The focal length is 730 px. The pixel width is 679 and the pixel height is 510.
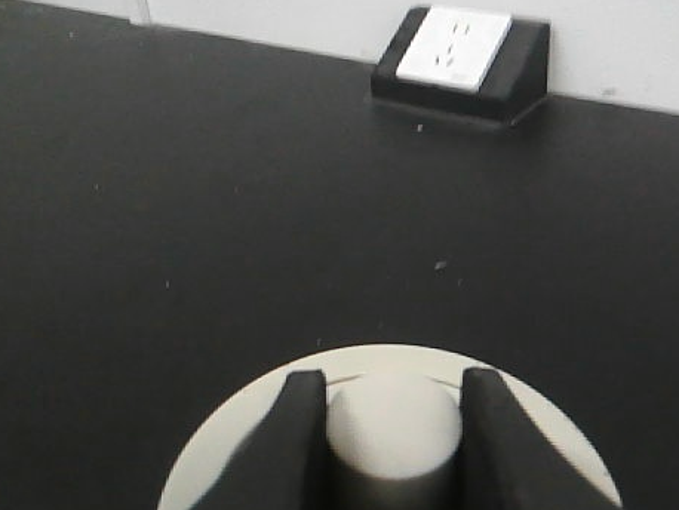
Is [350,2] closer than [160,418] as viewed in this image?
No

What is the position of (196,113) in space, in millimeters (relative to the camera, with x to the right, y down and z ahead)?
(-138, -138, 723)

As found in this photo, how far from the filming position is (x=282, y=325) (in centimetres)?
43.5

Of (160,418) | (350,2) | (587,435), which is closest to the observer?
(587,435)

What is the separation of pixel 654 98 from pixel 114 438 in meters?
0.526

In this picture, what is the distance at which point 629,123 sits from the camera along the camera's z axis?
0.618 m

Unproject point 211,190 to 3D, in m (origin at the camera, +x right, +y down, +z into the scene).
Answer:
(-0.100, -0.051, 0.586)

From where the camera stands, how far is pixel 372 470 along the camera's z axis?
109 mm

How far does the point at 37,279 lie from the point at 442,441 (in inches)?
17.44

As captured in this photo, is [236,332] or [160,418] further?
[236,332]

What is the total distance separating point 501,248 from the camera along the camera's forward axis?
48.0 cm

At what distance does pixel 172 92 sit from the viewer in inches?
30.54

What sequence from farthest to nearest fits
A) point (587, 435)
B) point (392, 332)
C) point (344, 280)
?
point (344, 280) → point (392, 332) → point (587, 435)

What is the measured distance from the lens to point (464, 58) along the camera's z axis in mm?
662

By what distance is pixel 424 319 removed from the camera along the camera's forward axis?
427 mm

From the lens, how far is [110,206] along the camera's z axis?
577 mm

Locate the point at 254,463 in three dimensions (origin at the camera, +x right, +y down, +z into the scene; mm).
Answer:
(-10, 25, 89)

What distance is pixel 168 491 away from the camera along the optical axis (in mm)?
150

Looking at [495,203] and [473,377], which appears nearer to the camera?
[473,377]

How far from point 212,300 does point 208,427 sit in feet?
1.019

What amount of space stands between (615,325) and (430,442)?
326 millimetres

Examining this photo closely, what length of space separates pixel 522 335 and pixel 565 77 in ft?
1.197

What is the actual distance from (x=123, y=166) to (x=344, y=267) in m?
0.256
